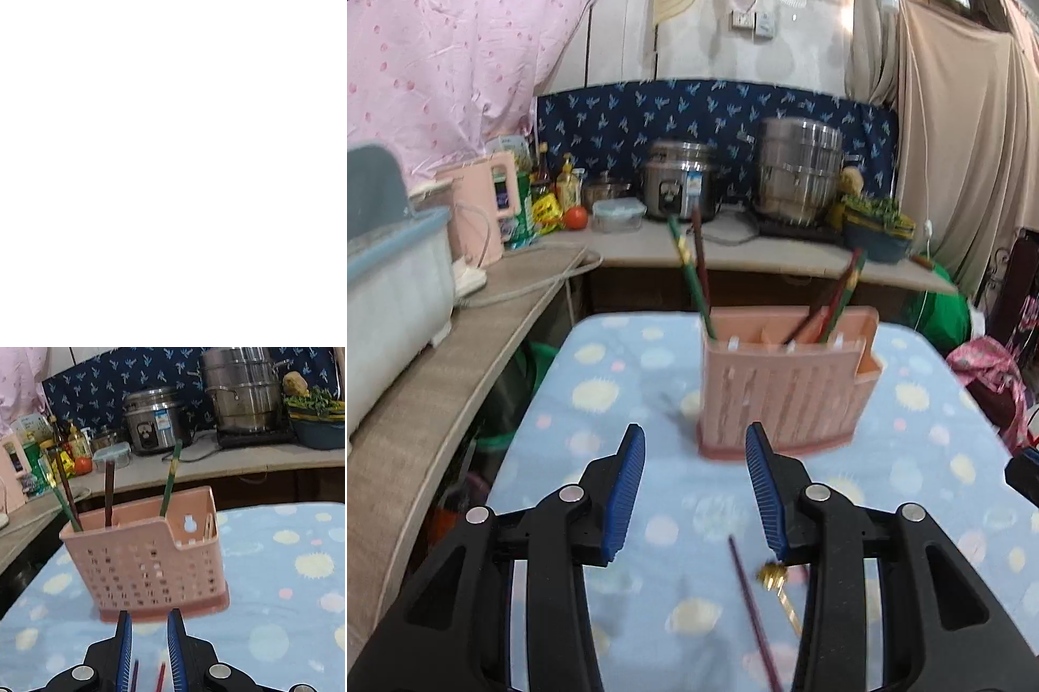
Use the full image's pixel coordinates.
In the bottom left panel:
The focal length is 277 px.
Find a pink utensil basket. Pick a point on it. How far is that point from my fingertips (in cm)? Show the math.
Where the fingertips would meet: pixel (149, 627), depth ≈ 12.9 cm
Pink utensil basket: pixel (146, 560), depth ≈ 31.6 cm
Forward = object depth − fingertip depth = 31.6 − 12.9 = 18.7 cm
Right of the fingertips ≈ -0.3 cm
Down from the fingertips ≈ -2.7 cm
Total distance = √(forward² + right² + down²) = √(18.7² + (-0.3)² + (-2.7)²) = 18.9 cm
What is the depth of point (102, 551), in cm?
32.0
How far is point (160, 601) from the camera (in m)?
0.347
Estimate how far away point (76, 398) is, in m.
1.235
